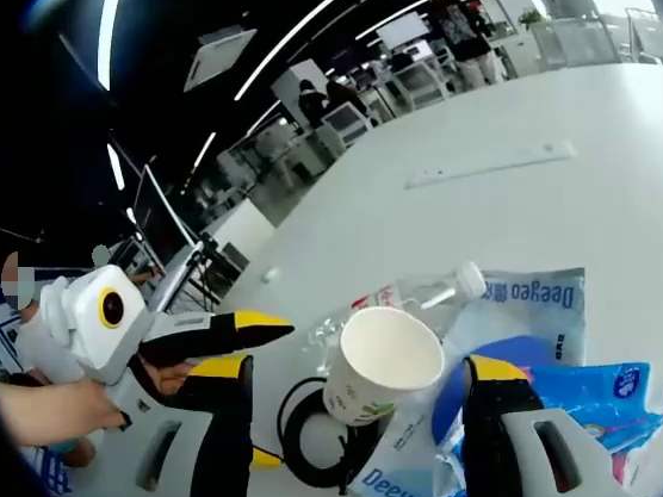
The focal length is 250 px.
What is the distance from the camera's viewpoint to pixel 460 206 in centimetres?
30.1

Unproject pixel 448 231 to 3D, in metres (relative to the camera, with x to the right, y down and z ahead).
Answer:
(0.143, -0.020, 0.284)

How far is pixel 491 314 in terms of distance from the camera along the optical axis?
17.1cm

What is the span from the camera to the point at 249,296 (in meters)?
0.53

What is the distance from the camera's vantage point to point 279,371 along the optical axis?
0.29 m

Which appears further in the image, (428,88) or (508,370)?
(428,88)

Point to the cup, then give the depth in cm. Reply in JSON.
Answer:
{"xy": [382, 362], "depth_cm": 13.0}

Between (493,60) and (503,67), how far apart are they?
0.30 meters

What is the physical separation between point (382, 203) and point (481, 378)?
0.40 metres

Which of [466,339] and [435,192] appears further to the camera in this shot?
[435,192]

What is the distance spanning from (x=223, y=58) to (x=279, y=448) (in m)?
3.70

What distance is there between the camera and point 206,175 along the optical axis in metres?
4.67

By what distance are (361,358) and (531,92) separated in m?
0.73

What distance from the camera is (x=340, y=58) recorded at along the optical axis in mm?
2927

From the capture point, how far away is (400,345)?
0.14 m

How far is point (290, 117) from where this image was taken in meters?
4.76

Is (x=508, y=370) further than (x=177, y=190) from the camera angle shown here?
No

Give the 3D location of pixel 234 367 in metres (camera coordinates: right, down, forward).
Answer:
(-0.042, 0.050, 0.093)
